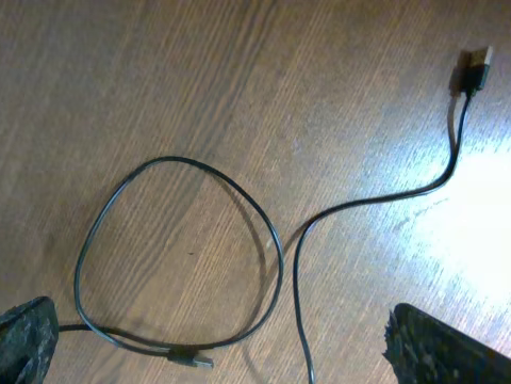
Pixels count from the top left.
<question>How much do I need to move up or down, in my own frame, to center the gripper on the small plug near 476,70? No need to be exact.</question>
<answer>up: 5 cm</answer>
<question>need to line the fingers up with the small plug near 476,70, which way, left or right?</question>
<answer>right</answer>
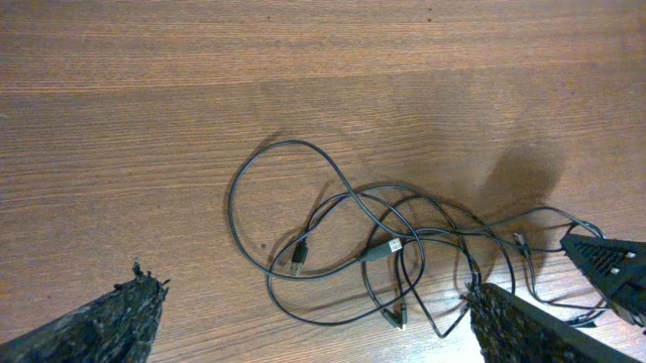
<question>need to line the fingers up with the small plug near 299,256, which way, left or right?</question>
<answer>left</answer>
